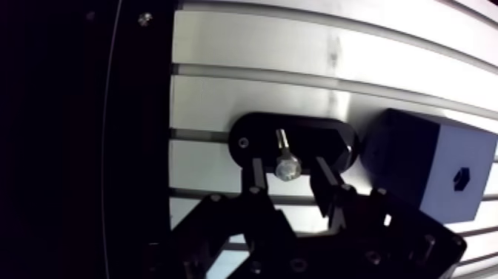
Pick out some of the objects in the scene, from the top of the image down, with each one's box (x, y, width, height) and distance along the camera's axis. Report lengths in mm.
silver metal bolt: [138, 13, 15, 14], 192 mm
black oval plate: [228, 113, 132, 61], 208 mm
silver metal bolt: [275, 129, 27, 53], 169 mm
silver metal bolt: [238, 137, 11, 11], 209 mm

